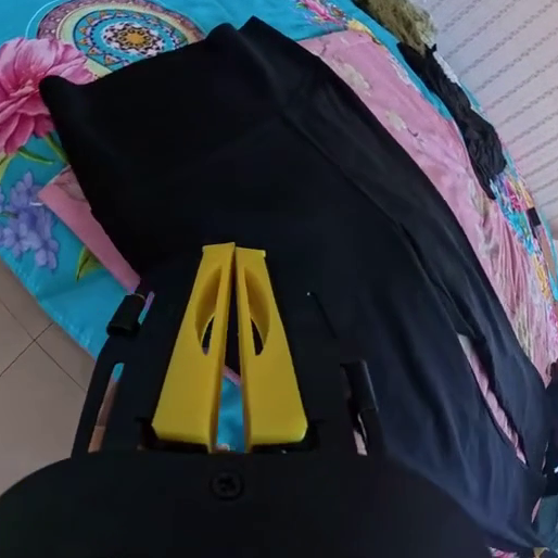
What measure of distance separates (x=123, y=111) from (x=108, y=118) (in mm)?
15

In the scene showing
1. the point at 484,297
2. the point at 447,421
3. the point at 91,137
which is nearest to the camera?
the point at 91,137

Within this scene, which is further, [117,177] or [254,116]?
[254,116]

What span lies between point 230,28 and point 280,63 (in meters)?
0.077

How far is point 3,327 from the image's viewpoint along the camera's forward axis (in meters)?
0.480

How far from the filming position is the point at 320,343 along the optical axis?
0.086m

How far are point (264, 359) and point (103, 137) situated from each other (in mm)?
186

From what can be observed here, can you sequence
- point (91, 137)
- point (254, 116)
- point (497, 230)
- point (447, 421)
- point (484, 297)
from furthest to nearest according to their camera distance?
1. point (497, 230)
2. point (484, 297)
3. point (447, 421)
4. point (254, 116)
5. point (91, 137)

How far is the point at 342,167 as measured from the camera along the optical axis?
0.287 metres

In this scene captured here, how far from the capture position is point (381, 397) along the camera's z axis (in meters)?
0.255

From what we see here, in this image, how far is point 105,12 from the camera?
0.198 m

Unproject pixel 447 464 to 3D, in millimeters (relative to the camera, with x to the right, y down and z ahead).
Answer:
(200, 216, 295)

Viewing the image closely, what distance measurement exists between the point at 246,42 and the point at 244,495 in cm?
35.2

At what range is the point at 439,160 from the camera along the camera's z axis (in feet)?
1.715

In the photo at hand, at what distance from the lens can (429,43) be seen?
919 mm

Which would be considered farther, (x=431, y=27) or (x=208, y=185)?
(x=431, y=27)

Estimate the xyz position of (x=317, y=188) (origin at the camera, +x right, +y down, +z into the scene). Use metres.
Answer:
(0.035, -0.078, 0.259)

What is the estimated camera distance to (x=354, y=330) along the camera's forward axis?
0.251m

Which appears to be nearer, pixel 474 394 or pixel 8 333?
pixel 474 394

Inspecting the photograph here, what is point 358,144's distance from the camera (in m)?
0.327

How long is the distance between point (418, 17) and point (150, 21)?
3.907 ft

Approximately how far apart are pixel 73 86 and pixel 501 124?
6.971ft

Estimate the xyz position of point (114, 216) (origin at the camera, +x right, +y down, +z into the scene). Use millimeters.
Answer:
(-103, -38, 170)
